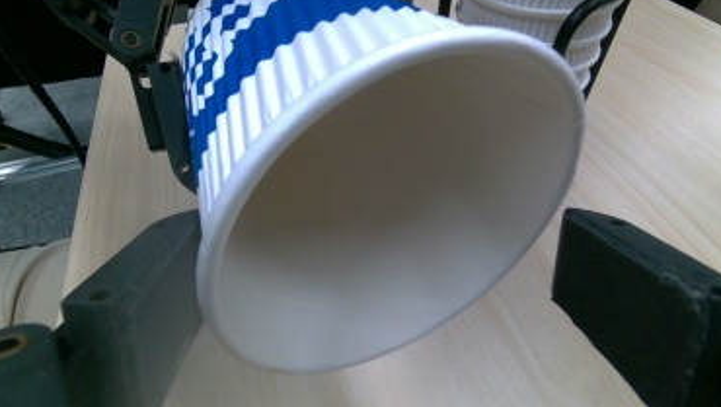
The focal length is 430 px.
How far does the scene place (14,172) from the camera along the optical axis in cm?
109.3

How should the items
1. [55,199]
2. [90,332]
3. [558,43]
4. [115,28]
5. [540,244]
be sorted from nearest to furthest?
[90,332] < [115,28] < [558,43] < [540,244] < [55,199]

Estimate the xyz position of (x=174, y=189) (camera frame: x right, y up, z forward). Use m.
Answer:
(-0.127, 0.009, 0.283)

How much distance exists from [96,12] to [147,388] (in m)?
0.106

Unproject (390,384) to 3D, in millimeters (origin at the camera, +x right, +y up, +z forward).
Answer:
(14, -85, 199)

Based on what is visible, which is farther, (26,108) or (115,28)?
(26,108)

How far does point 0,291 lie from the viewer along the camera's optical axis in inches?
11.73

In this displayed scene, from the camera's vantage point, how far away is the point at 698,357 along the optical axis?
6.5 cm

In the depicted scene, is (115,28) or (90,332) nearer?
(90,332)

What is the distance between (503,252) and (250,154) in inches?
3.18

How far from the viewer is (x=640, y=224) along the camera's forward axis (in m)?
0.263

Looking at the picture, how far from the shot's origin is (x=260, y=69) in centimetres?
8.1

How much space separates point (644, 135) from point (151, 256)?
1.166 feet

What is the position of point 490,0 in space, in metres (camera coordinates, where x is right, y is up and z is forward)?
(0.061, 0.096, 0.201)

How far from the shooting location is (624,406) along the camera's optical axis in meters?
0.193

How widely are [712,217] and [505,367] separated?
0.175 meters

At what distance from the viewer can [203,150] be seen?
0.087m

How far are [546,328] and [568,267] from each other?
0.144m

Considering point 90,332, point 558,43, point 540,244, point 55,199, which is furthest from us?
point 55,199

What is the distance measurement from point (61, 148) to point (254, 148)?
1.305m

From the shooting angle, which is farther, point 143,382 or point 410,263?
point 410,263

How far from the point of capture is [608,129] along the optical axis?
1.067ft

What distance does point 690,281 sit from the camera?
2.64 inches
